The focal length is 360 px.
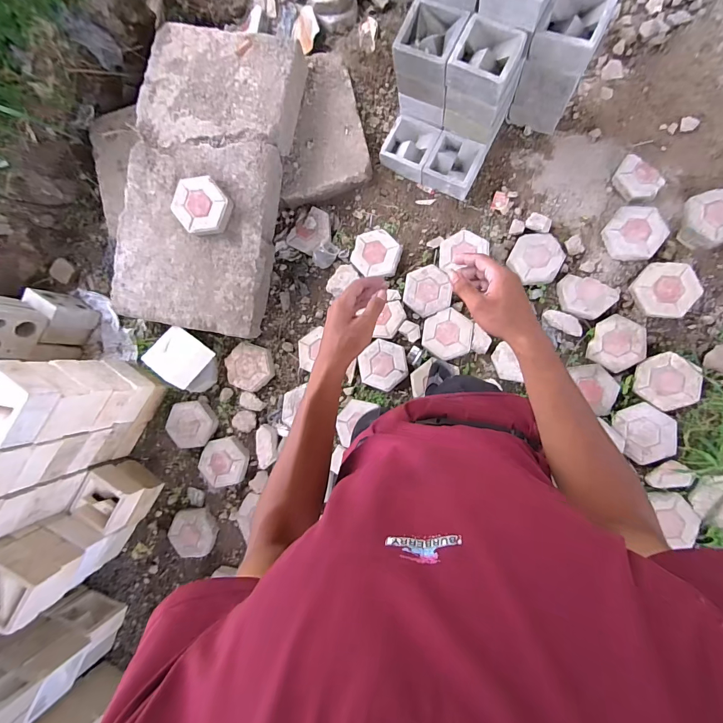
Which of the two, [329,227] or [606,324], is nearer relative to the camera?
[606,324]

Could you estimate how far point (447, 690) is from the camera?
0.501 ft

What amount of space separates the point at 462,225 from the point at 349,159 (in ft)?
1.834

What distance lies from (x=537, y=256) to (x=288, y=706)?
1.555m

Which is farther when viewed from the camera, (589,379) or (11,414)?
(589,379)

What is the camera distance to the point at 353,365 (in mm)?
1576

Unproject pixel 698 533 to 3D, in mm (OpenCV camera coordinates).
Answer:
(1210, 610, 1225)

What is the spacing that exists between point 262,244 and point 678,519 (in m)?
1.887

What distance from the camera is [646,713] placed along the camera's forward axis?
5.36 inches

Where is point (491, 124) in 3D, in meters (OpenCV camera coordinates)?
(0.494, -0.898, 1.308)

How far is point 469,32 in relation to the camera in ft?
3.817

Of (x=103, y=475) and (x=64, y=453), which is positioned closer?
(x=64, y=453)

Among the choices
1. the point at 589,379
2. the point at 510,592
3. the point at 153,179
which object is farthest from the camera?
the point at 153,179

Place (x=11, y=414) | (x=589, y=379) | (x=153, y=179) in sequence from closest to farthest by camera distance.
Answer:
(x=11, y=414) < (x=589, y=379) < (x=153, y=179)

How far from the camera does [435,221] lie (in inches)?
61.18

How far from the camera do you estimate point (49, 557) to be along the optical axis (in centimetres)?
142.1

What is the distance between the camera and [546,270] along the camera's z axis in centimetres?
139.9

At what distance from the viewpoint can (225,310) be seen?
59.98 inches

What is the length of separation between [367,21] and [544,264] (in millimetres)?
1369

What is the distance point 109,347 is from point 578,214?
222.2 cm

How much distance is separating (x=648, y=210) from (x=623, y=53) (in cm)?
71.1

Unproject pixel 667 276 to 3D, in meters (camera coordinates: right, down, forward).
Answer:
(1.133, -0.316, 1.249)

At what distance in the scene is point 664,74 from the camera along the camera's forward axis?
136.2 cm
